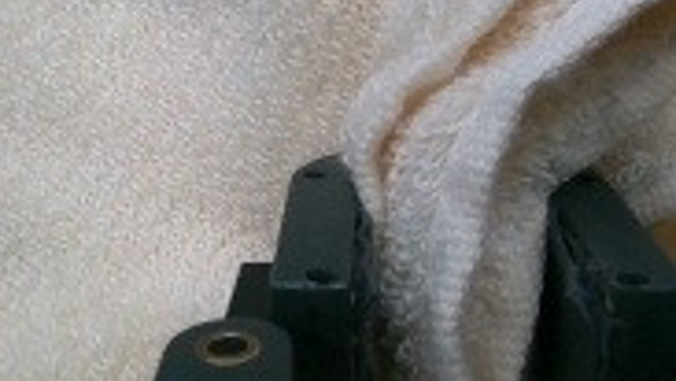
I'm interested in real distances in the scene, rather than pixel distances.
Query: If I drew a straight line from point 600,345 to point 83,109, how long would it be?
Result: 70 mm.
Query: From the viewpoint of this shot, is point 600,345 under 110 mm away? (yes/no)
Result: Yes.
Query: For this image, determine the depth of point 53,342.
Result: 94 mm.
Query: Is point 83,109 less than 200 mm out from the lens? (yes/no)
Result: Yes.
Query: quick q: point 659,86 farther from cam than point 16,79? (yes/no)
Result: No.
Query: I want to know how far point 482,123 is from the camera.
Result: 76 mm.
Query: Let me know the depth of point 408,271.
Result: 79 mm.
